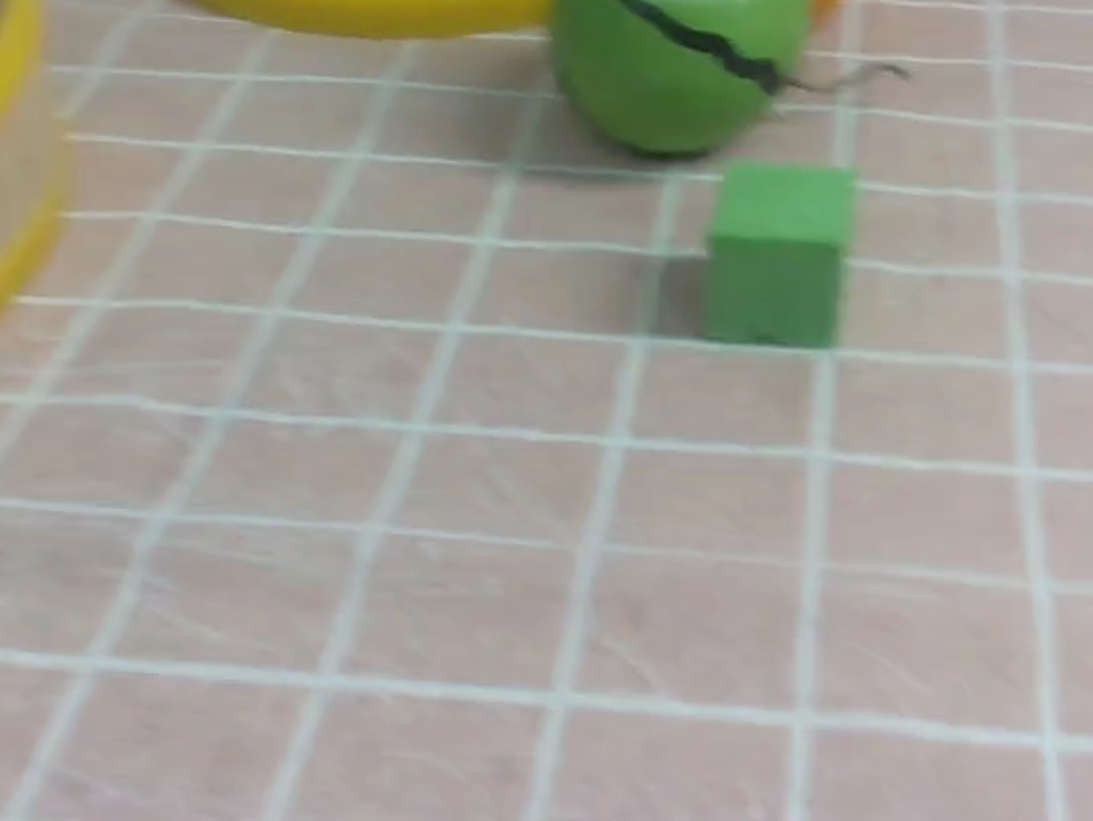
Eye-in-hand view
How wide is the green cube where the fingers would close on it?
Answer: 3.3 centimetres.
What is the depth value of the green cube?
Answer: 42.9 centimetres.
